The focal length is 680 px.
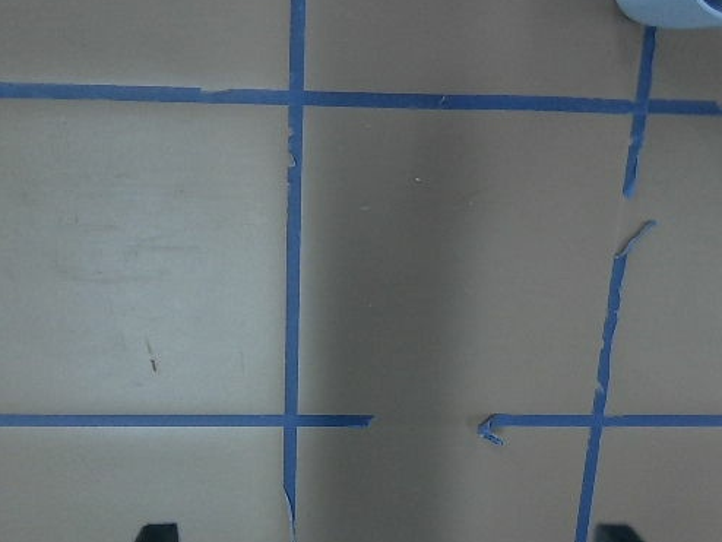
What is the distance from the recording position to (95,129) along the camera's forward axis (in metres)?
0.454

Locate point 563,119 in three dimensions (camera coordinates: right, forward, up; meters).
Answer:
(0.140, 0.481, 0.106)

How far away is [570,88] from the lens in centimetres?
47.7

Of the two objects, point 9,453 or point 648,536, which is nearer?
point 9,453

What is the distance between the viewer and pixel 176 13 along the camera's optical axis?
443 mm

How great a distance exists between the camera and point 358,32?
45.6 centimetres

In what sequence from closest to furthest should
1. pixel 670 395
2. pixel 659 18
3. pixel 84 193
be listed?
pixel 659 18 < pixel 84 193 < pixel 670 395

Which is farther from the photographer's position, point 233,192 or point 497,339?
point 497,339

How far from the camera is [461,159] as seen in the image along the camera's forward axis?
481 mm

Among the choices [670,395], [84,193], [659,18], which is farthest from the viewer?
[670,395]

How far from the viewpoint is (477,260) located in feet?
1.638

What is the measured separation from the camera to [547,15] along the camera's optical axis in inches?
18.28

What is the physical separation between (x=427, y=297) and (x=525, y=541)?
22.8 centimetres

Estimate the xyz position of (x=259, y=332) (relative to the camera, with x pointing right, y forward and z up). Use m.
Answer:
(-0.075, 0.497, -0.046)

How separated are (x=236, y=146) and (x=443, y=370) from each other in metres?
0.226

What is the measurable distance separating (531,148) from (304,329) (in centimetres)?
20.7

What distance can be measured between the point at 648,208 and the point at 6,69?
0.454 m

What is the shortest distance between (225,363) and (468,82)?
26.5cm

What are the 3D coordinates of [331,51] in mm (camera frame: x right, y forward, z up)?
(-20, 457, 147)

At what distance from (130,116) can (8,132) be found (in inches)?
3.29

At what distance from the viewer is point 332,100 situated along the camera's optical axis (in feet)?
1.523

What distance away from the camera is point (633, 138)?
489mm

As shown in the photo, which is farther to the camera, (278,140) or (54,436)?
(54,436)
